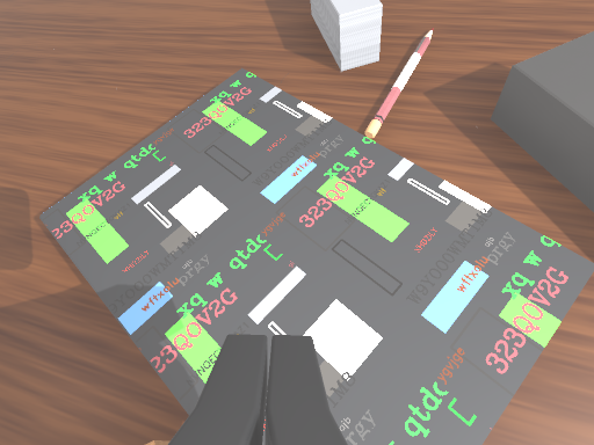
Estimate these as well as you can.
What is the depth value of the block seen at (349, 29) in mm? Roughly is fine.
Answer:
253
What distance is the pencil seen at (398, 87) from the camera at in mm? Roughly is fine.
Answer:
253
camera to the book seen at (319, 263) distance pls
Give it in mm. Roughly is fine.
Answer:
171
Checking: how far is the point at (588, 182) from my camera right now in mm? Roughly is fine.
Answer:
189
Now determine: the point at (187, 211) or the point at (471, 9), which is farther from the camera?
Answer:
point at (471, 9)
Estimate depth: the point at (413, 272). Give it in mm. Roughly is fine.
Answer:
163
